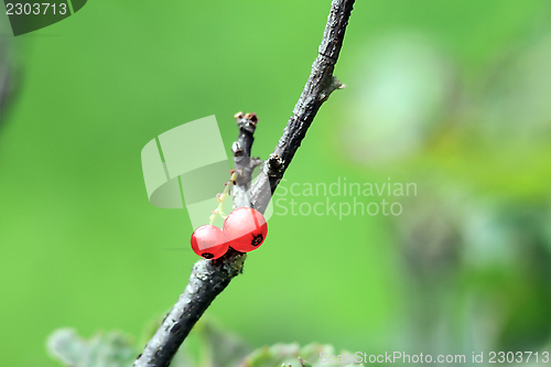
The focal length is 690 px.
object length the berry stem located at column 223, row 198 (meters): 0.012
length estimate for the pair of red berry located at column 230, row 234 (meters): 0.015
viewer distance to the berry stem located at column 223, row 198 (meters): 0.141
the red berry located at column 245, row 229 / the berry stem located at column 223, row 198 distance (meters): 0.013
